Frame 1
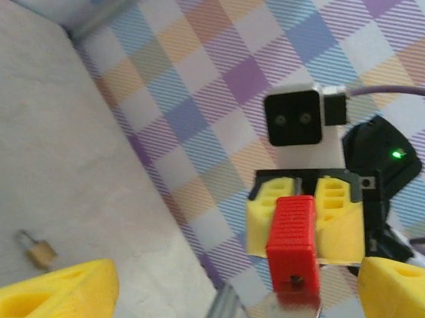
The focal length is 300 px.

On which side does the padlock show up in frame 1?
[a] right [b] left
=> [b] left
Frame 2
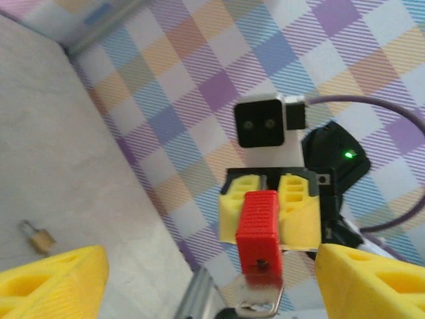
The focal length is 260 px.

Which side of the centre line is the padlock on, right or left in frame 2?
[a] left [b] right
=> [a] left
